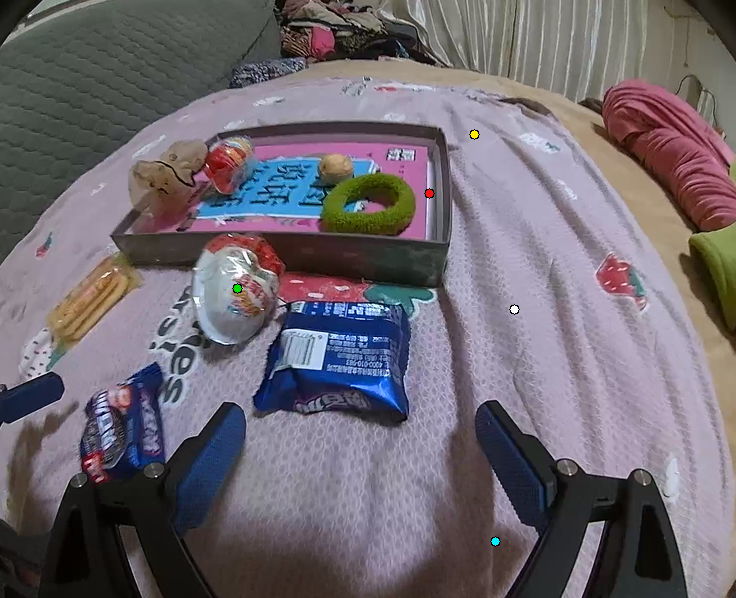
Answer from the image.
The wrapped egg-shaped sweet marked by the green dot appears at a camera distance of 5.6 inches.
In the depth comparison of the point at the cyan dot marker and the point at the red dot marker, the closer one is the point at the cyan dot marker.
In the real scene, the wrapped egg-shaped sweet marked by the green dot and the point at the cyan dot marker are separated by 6.5 inches, point to point.
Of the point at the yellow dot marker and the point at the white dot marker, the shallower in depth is the point at the white dot marker.
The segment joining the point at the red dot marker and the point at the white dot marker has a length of 5.5 inches.
